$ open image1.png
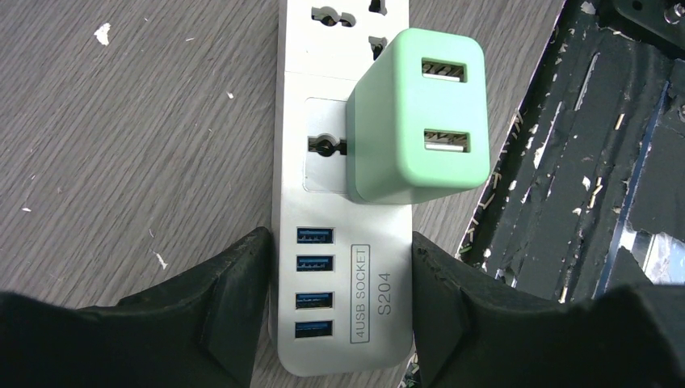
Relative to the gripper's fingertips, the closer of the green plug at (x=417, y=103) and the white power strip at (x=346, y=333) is the white power strip.
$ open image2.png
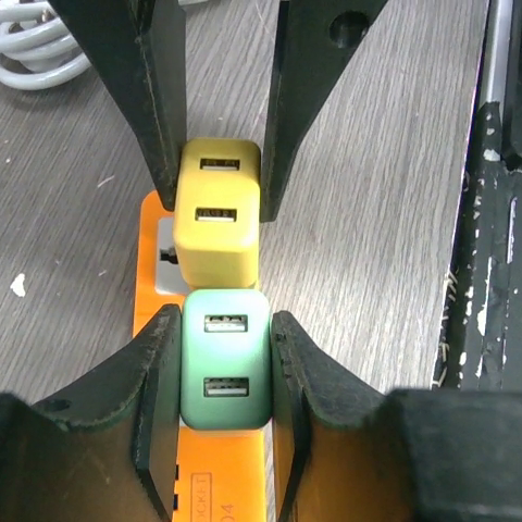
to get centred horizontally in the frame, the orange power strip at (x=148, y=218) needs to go right.
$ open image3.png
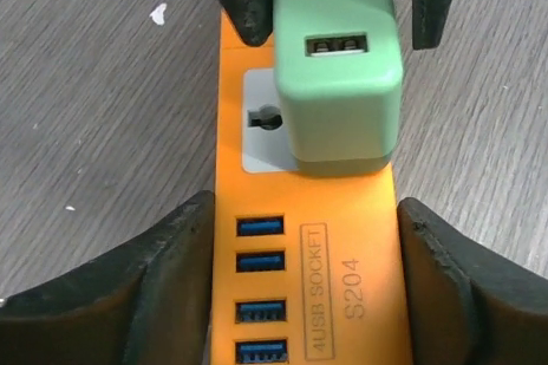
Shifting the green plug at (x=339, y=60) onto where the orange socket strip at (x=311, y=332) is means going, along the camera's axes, 1 centimeter left, 6 centimeters down and 1 centimeter forward.
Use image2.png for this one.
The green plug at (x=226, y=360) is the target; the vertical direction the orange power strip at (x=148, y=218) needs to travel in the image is down.
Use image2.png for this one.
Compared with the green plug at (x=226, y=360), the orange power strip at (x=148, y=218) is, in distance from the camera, farther.
